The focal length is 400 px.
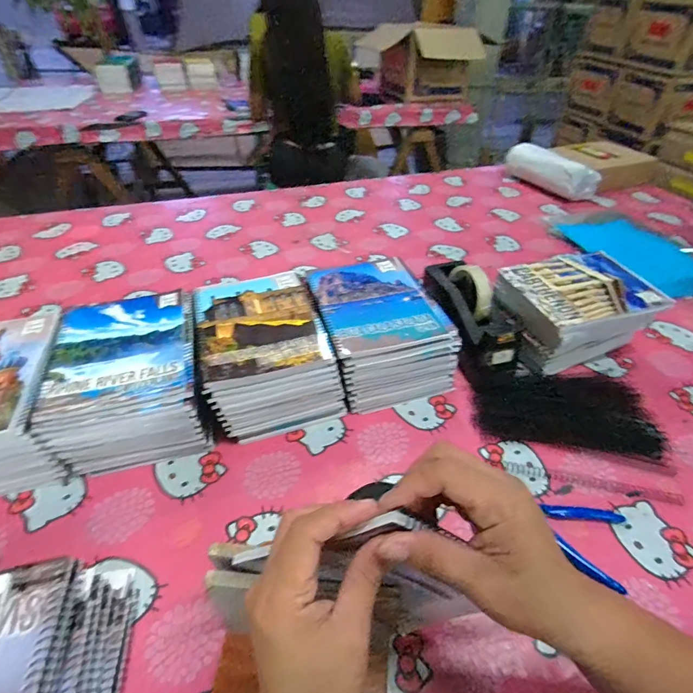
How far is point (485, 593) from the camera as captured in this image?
0.654 feet

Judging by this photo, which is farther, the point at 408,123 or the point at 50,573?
the point at 408,123

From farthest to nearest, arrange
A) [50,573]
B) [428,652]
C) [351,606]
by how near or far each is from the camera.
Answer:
[428,652] → [50,573] → [351,606]

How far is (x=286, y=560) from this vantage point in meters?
0.199

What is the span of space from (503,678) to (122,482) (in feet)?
1.474

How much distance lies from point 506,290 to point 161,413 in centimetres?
50.3

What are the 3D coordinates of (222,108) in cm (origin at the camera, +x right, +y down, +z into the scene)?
(-59.5, -114.2, 195.0)

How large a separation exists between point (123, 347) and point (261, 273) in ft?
1.338

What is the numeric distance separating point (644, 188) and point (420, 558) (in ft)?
4.468

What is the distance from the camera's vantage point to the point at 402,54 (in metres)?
1.948

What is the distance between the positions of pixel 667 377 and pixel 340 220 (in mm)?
757

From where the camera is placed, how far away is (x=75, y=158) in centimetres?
180.3

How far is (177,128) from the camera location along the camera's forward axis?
1.831m

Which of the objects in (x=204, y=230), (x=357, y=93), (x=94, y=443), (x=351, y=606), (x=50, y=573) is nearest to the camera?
(x=351, y=606)

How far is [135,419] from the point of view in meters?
0.453

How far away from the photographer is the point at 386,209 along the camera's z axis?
1.077 m

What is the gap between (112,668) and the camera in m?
0.335

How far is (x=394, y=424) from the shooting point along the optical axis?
553 millimetres

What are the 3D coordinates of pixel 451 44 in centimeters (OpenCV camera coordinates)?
(46.7, -134.5, 179.3)

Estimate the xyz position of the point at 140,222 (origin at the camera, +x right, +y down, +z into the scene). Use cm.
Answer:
(-51.1, -30.6, 101.0)

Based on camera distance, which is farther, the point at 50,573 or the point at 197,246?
the point at 197,246

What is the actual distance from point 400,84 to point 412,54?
28.4 cm

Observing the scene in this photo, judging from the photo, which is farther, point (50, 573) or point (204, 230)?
point (204, 230)
